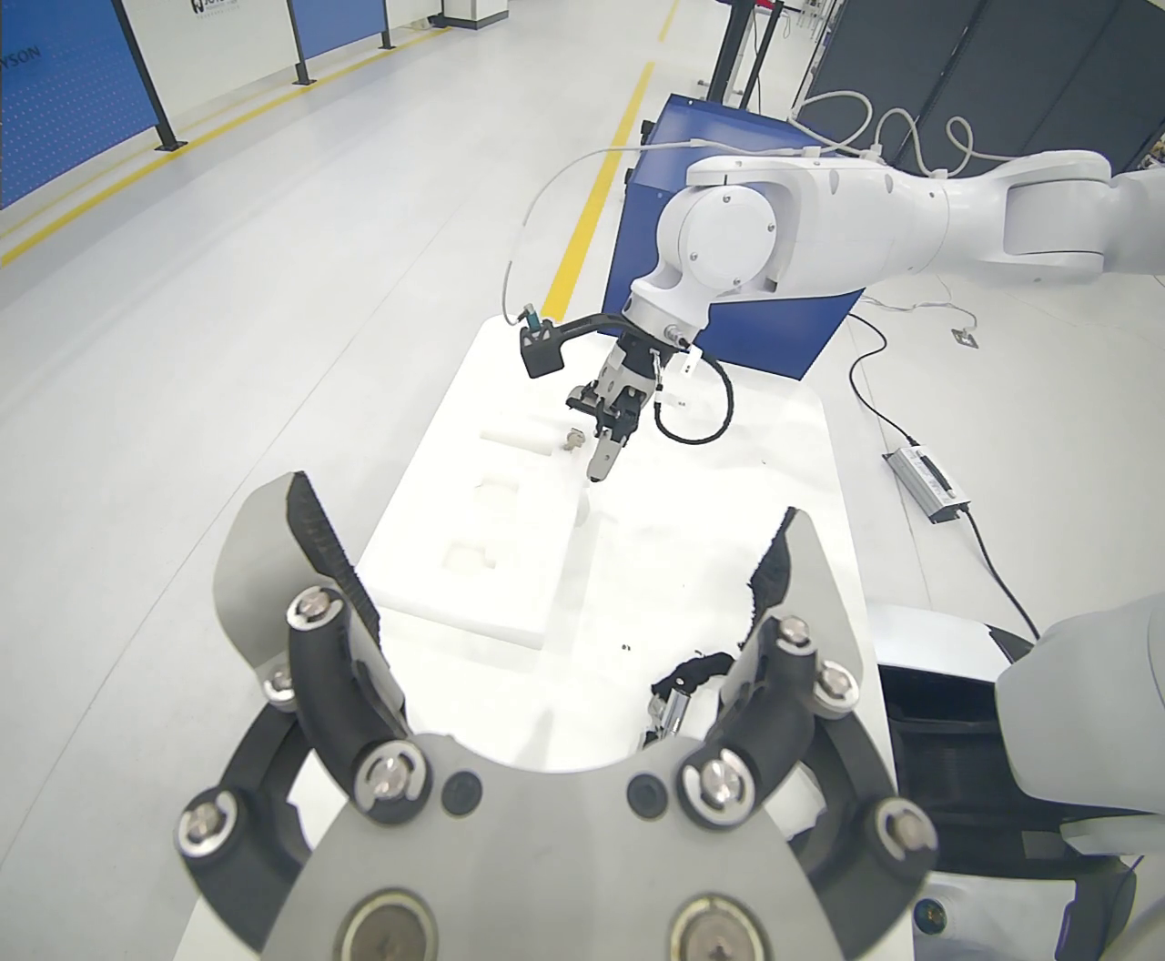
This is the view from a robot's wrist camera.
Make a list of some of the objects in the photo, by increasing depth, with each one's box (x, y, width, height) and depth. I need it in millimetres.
small metal part: [176, 791, 62, 67], 60 mm
small metal part: [287, 586, 56, 45], 83 mm
small metal part: [779, 616, 31, 32], 84 mm
silver power adapter: [883, 445, 86, 78], 1378 mm

